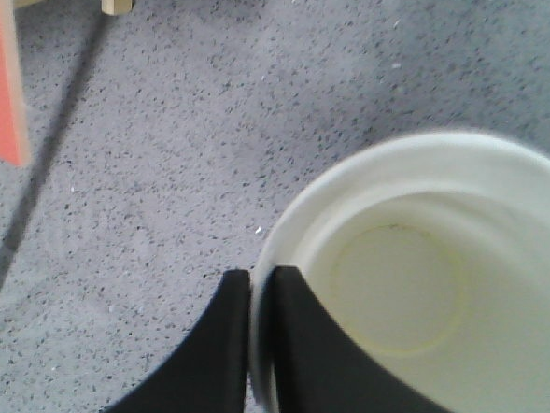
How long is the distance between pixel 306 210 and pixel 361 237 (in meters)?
0.062

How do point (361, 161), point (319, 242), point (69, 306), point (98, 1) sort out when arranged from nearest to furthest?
point (361, 161) < point (319, 242) < point (69, 306) < point (98, 1)

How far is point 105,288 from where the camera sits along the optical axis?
0.270 meters

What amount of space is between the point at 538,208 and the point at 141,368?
0.217 metres

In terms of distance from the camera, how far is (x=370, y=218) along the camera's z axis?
16.0cm

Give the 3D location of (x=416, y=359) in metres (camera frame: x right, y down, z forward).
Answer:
(0.049, 0.052, 0.165)

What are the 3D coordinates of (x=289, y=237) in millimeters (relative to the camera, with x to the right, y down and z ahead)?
(4, 8, 118)

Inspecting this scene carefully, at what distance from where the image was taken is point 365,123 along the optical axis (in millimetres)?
258

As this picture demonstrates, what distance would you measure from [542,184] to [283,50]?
19.6cm

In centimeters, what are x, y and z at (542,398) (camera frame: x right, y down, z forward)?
(7.2, 5.2, 13.1)

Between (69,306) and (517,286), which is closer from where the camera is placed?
(517,286)

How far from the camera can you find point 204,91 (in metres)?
0.279

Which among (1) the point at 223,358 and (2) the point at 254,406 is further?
(2) the point at 254,406

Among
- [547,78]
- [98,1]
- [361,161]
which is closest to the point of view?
[361,161]

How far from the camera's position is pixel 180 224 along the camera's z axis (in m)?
0.268

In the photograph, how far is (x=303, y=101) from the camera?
0.875ft

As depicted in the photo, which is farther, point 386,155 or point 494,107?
point 494,107

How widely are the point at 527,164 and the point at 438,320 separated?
0.252ft

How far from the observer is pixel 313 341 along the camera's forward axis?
84mm

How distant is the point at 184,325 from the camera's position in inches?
10.15

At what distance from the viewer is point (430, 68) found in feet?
0.838

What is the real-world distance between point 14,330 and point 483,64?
1.003 ft

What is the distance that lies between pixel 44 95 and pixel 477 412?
0.977 ft
